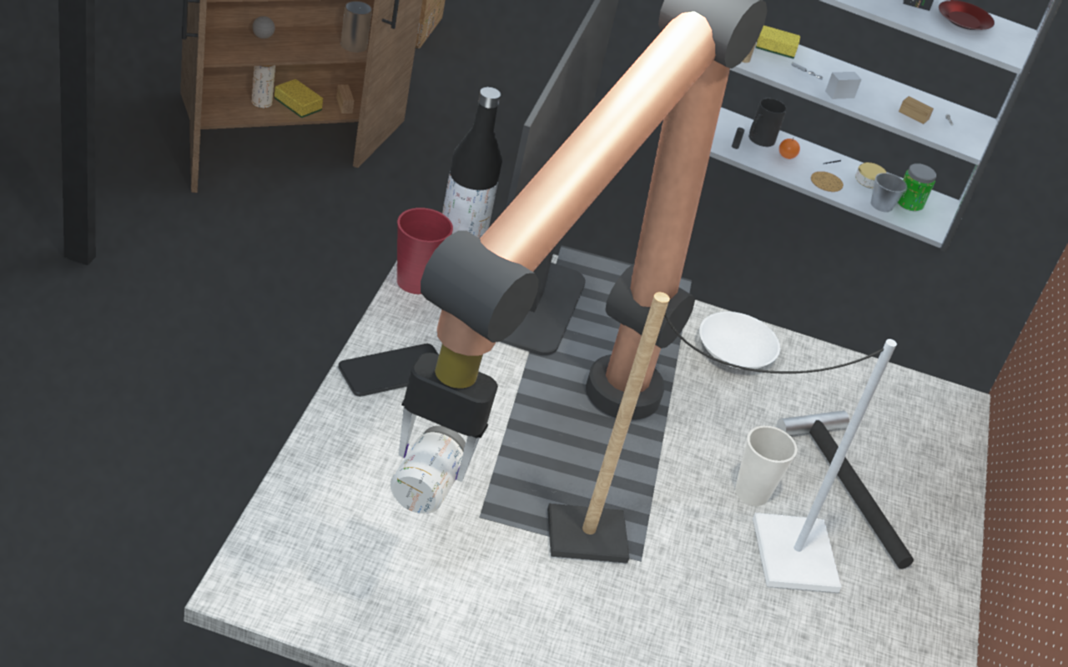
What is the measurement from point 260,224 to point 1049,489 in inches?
85.65

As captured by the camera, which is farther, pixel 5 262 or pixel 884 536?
pixel 5 262

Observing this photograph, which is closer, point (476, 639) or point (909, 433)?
point (476, 639)

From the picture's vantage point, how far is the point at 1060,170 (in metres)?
4.465

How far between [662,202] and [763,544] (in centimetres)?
48.5

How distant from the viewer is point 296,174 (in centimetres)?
372.9

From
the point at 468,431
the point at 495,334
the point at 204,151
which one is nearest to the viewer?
the point at 495,334

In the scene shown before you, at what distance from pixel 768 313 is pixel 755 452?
1.679 metres

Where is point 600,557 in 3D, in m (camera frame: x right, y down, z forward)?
(0.087, 0.292, 1.941)

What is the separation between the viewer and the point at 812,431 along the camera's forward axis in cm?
219.9

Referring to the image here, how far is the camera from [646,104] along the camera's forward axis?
1.652m

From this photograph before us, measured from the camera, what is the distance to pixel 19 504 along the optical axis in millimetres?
2782

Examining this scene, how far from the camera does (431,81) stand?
4183 millimetres

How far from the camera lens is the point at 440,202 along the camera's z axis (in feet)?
12.320

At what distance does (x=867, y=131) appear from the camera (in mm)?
4426

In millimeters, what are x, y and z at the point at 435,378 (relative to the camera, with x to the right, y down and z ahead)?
(-109, 51, 1656)

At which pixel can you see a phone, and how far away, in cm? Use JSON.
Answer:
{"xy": [381, 369], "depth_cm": 213.7}

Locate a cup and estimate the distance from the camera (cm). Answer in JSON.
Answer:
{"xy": [763, 463], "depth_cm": 201.6}

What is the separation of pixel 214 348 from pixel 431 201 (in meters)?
0.791
